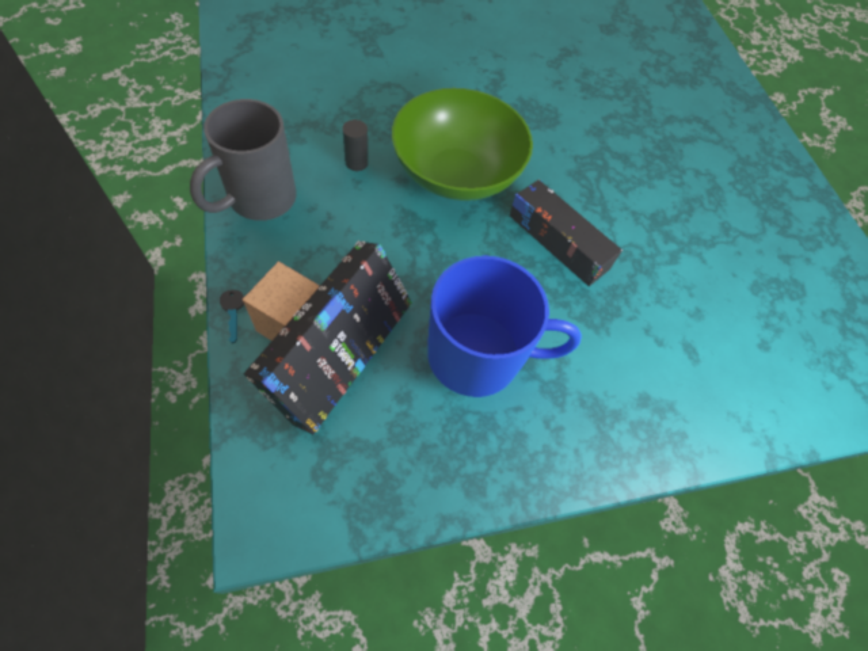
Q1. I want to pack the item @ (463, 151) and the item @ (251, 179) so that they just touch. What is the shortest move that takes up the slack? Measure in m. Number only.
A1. 0.105

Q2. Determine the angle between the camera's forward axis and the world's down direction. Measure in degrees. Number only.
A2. 29

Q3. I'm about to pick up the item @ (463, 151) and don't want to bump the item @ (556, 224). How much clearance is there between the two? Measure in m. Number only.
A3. 0.012

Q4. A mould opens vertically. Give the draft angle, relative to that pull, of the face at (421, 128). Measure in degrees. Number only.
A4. 39

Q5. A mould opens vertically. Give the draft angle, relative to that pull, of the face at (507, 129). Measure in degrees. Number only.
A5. 28

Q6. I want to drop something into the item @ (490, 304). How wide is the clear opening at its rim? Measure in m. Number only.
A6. 0.088

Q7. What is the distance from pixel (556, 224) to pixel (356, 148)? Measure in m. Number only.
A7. 0.224

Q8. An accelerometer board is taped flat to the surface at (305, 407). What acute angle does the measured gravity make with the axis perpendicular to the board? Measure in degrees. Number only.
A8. 60

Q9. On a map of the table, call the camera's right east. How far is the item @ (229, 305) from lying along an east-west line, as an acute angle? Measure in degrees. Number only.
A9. 79

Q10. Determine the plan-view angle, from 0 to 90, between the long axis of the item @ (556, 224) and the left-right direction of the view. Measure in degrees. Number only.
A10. 48

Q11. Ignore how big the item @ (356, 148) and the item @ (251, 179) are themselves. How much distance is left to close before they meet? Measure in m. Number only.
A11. 0.061

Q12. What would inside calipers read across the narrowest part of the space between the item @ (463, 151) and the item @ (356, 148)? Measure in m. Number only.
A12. 0.025

